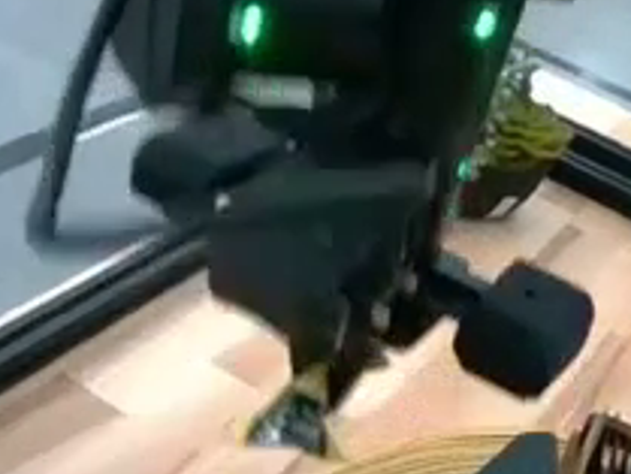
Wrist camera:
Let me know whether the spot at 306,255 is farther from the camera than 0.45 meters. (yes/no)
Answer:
no
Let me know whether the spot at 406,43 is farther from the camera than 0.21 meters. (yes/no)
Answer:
yes
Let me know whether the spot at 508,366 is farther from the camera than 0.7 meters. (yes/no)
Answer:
no
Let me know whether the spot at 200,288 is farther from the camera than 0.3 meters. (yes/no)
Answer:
yes
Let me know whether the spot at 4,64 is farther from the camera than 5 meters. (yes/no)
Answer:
no
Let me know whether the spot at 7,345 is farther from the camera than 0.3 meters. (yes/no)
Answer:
yes
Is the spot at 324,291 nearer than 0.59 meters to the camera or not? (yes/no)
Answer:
yes
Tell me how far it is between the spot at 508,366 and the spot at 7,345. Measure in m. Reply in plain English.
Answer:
Somewhere around 0.267 meters.
